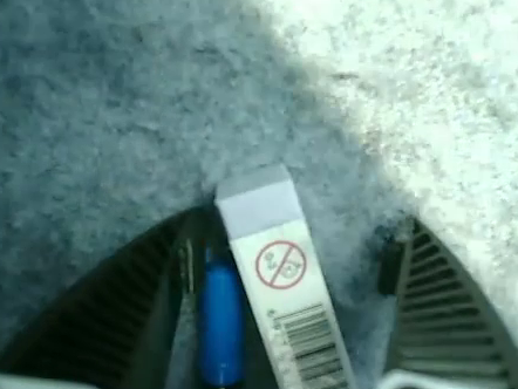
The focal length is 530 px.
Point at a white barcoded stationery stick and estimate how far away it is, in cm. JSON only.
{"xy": [272, 248], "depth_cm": 10.2}
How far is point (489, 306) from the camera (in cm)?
9.2
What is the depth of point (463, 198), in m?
0.118
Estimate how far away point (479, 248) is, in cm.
12.1
